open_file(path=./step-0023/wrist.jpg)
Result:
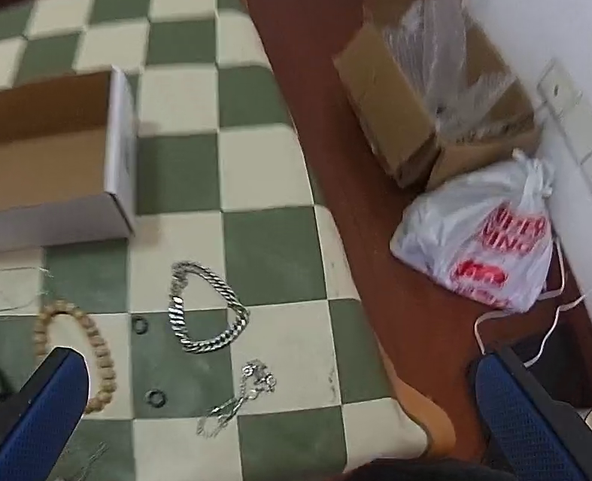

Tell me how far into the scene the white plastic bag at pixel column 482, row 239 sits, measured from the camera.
25.9 inches
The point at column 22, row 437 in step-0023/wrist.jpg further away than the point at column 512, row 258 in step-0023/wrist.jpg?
nope
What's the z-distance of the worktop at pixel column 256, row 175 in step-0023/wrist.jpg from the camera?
13.9 inches
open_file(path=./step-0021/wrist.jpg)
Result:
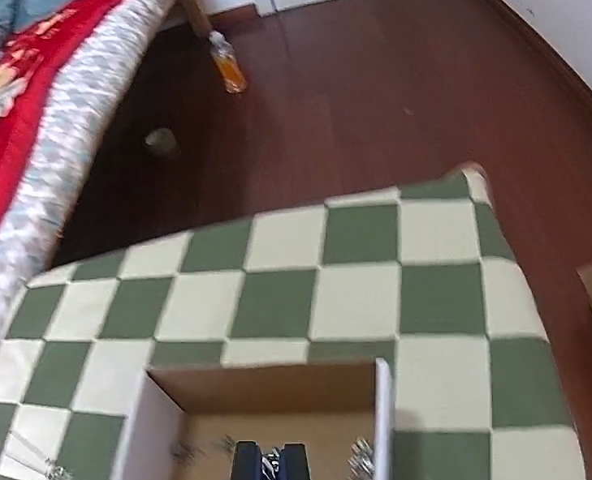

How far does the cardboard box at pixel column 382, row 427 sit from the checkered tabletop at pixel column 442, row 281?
7.0 inches
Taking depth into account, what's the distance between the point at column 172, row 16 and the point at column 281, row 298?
80.1 inches
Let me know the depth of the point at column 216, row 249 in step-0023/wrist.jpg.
12.9 inches
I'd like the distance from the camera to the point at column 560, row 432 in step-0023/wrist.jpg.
2.8 inches
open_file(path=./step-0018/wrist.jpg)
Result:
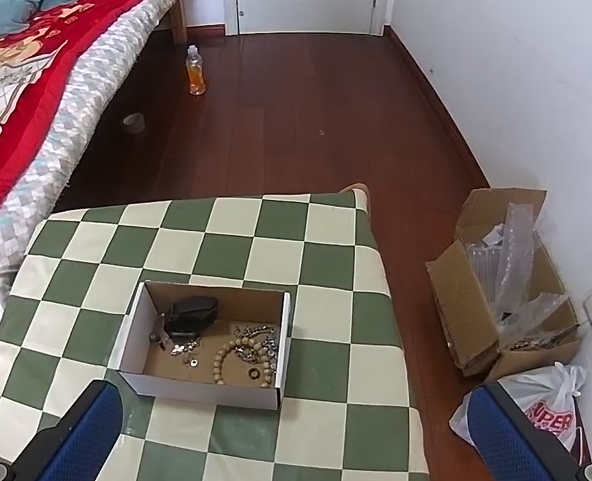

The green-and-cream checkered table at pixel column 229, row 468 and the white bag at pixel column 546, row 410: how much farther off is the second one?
8.9 inches
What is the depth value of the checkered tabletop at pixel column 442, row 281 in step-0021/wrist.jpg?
16.2 inches
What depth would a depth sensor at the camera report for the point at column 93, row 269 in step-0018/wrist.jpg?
21.8 inches
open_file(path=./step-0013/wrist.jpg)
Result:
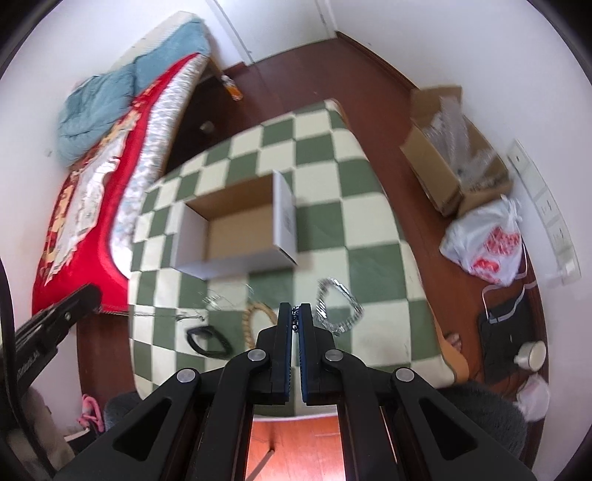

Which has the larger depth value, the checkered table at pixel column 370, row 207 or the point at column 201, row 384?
the checkered table at pixel column 370, row 207
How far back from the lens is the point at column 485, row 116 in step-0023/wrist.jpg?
29.4 inches
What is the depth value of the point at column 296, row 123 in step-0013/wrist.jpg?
16.4 inches
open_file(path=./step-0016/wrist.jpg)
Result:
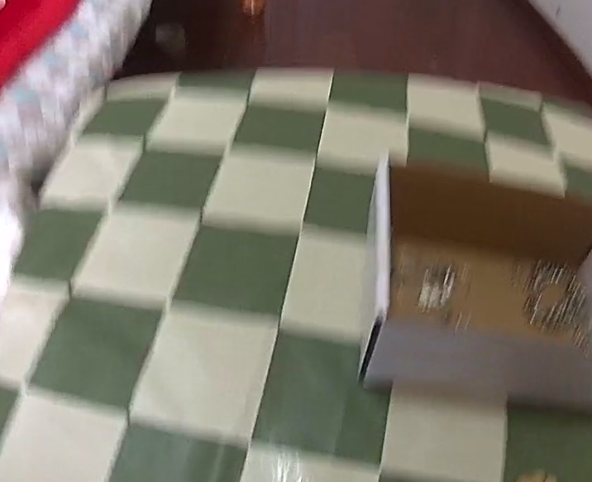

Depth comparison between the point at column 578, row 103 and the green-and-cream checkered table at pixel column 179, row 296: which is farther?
the point at column 578, row 103
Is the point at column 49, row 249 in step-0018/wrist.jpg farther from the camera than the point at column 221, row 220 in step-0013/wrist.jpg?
yep
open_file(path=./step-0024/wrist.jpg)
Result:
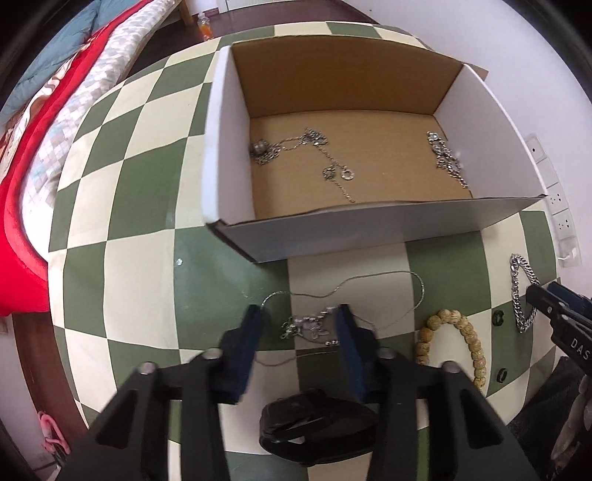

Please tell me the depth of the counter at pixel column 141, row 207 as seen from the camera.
5.4 inches
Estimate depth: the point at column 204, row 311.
4.8 inches
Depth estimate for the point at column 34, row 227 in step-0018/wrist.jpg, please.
25.3 inches
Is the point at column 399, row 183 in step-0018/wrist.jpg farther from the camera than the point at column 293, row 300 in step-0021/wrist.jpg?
yep
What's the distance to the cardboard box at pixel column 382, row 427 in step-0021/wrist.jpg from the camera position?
10.6 inches
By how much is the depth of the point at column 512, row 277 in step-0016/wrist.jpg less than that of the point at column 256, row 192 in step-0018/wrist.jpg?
37.5 inches
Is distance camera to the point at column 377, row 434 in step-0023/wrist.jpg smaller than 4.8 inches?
nope
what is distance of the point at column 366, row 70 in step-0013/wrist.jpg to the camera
42.0 inches
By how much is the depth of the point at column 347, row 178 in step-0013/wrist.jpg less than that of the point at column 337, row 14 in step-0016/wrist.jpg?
47.1 inches
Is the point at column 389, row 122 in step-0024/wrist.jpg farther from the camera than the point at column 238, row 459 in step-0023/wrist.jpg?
nope
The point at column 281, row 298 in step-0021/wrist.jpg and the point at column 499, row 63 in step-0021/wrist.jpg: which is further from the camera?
the point at column 499, row 63 in step-0021/wrist.jpg
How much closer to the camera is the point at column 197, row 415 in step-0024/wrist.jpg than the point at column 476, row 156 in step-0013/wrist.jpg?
18.1 inches
